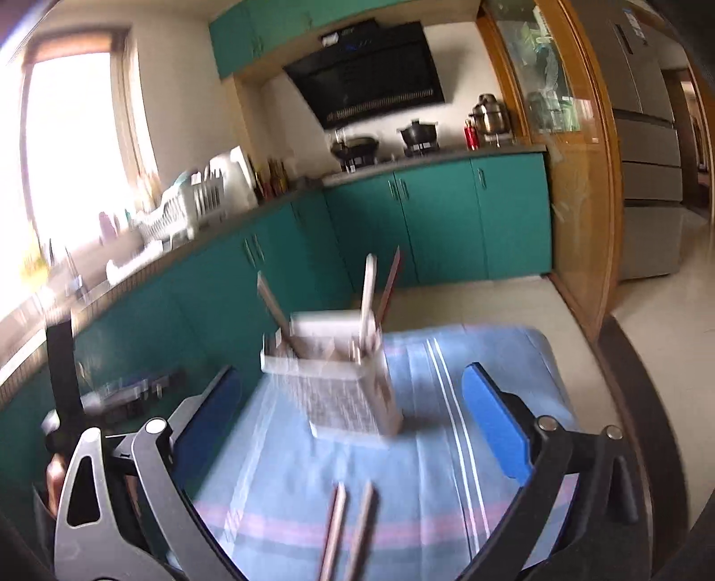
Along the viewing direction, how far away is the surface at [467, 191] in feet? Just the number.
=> 4.3
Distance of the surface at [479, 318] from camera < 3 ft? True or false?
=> False.
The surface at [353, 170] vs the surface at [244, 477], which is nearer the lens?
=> surface at [244, 477]
